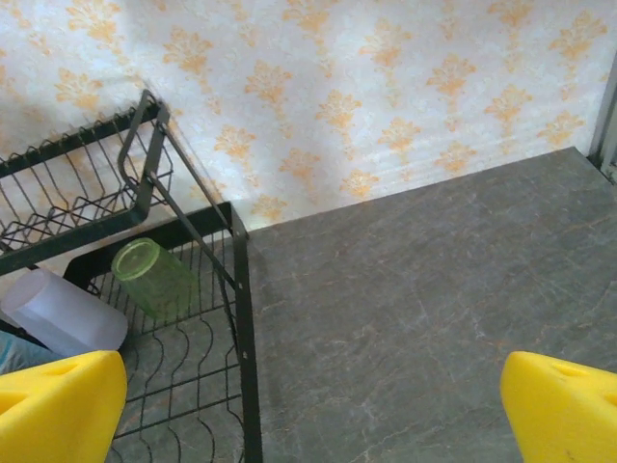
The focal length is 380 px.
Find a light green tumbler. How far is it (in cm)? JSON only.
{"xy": [159, 284], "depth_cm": 48.2}
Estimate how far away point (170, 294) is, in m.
0.500
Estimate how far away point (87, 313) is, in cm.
45.8
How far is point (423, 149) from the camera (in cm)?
52.6
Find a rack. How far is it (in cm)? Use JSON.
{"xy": [191, 410], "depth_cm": 41.6}
